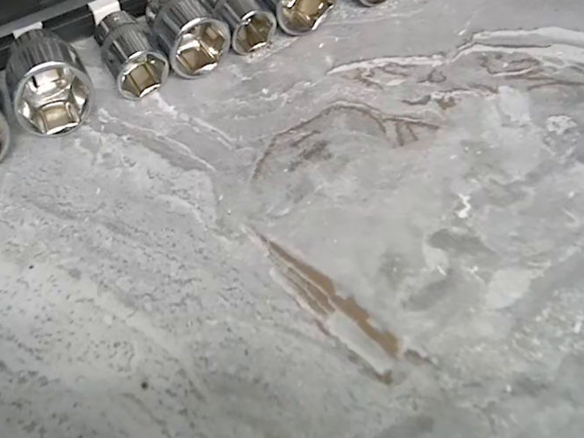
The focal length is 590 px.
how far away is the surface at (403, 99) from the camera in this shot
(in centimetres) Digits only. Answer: 22.6
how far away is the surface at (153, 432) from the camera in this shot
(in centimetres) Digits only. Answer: 15.7
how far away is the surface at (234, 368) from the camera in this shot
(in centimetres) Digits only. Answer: 16.8
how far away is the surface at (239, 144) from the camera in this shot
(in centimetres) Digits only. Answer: 21.0
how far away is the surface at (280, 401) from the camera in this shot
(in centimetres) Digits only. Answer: 16.5
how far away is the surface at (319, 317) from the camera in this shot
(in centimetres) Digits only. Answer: 17.8
